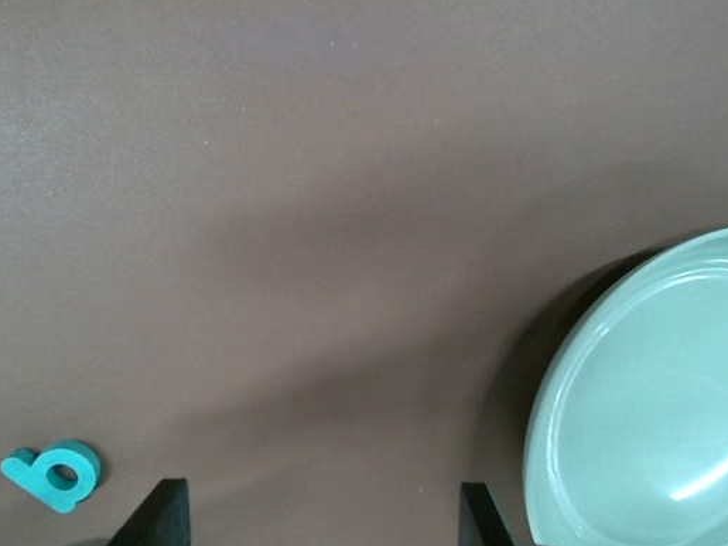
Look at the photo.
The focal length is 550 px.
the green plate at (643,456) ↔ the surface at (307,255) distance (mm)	187
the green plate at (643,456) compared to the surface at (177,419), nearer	surface at (177,419)
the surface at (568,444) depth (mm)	245
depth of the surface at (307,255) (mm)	218
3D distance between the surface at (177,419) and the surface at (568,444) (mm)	173
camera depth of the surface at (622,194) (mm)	239
